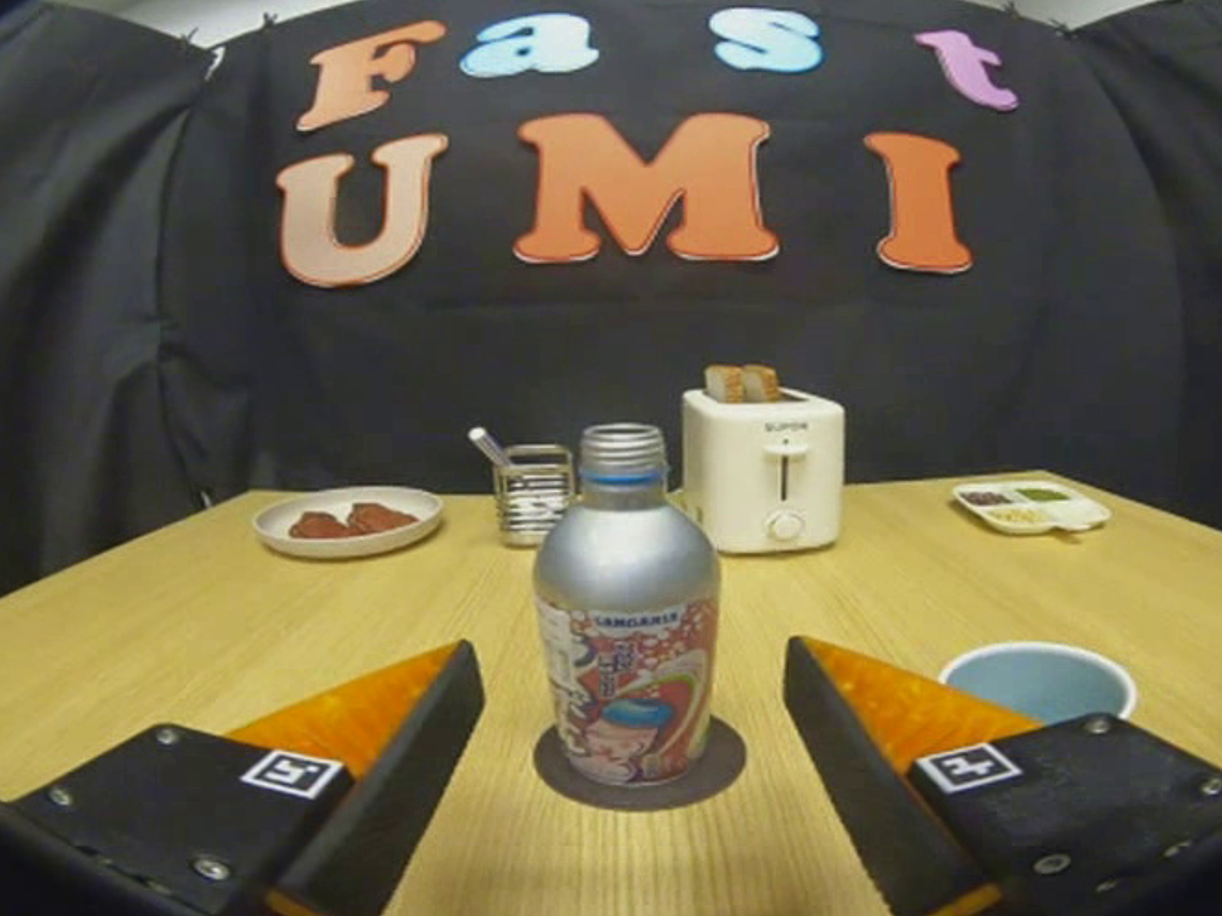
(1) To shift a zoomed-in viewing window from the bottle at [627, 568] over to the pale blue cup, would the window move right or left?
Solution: right
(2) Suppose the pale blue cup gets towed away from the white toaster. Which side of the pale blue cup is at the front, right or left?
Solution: right
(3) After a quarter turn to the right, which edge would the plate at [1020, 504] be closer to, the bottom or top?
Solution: bottom
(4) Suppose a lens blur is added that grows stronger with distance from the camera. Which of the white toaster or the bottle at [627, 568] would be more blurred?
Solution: the white toaster
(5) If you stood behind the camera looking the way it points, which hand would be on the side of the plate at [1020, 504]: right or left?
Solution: right
